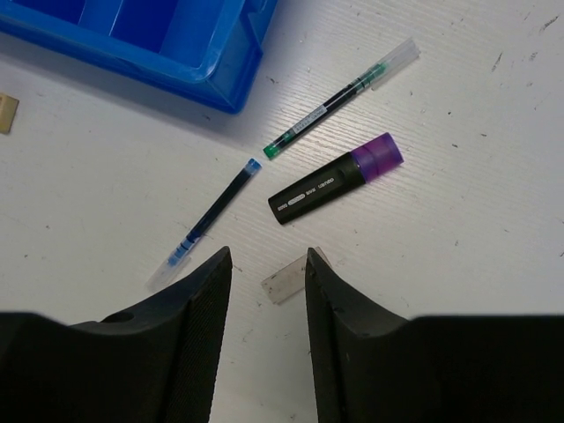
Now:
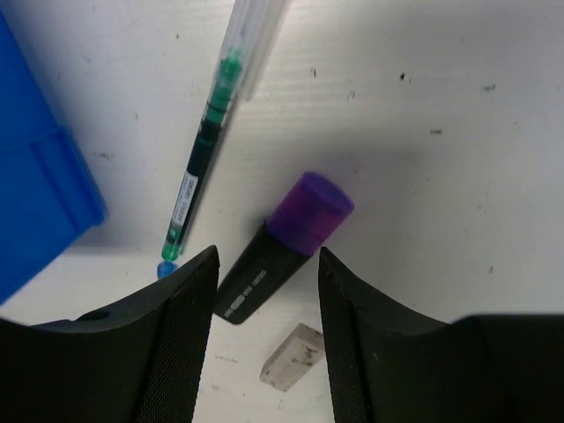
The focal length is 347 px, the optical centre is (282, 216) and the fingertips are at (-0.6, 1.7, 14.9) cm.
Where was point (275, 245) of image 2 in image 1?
[351, 163]
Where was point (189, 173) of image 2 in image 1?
[323, 106]
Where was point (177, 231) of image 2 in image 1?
[290, 136]
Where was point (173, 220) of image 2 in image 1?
[292, 128]
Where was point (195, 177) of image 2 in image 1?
[325, 109]
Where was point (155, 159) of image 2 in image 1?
[303, 94]
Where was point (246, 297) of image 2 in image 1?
[306, 196]
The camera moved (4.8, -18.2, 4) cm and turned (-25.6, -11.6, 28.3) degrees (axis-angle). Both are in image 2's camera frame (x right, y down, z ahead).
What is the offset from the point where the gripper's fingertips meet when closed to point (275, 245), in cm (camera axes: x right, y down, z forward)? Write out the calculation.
Match in image 1: (351, 163)
Lens distortion: small
Corrected for the turn = (351, 163) rotated by (25.6, 11.6, -28.3) degrees = (361, -82)
Disparity in y = -82 − 245 = -327 px
Pixels from centre = -82 − 216 = -298 px
Depth = (focal length × move down − pixels from centre × move ahead) / disparity = (347 × (-18.2) − (-298) × 4) / (-327) = (-6315.4 − (-1192)) / (-327) = -5123.4 / (-327) = 15.7 cm
Right of the camera = (x − centre x) × depth / focal length = (275 − 282) × 15.7 / 347 = -0.3 cm
Down from the camera = (y − centre y) × depth / focal length = (245 − 216) × 15.7 / 347 = 1.3 cm
Offset = (right, down, depth) − fingertips = (-0.3, 1.3, 15.7) − (-0.6, 1.7, 14.9) = (0.3, -0.4, 0.8) cm
If I closed now, would that point be between the fingertips? maybe
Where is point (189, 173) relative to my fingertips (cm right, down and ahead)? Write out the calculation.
Match in image 1: (323, 106)
Lens distortion: small
Corrected for the turn = (323, 106) rotated by (25.6, 11.6, -28.3) degrees = (294, -142)
Disparity in y = -142 − 173 = -315 px
Pixels from centre = -142 − 216 = -358 px
Depth = (focal length × move down − pixels from centre × move ahead) / disparity = (347 × (-18.2) − (-358) × 4) / (-315) = (-6315.4 − (-1432)) / (-315) = -4883.4 / (-315) = 15.5 cm
Right of the camera = (x − centre x) × depth / focal length = (189 − 282) × 15.5 / 347 = -4.2 cm
Down from the camera = (y − centre y) × depth / focal length = (173 − 216) × 15.5 / 347 = -1.9 cm
Offset = (right, down, depth) − fingertips = (-4.2, -1.9, 15.5) − (-0.6, 1.7, 14.9) = (-3.6, -3.6, 0.6) cm
If I closed now, would that point be between the fingertips? no
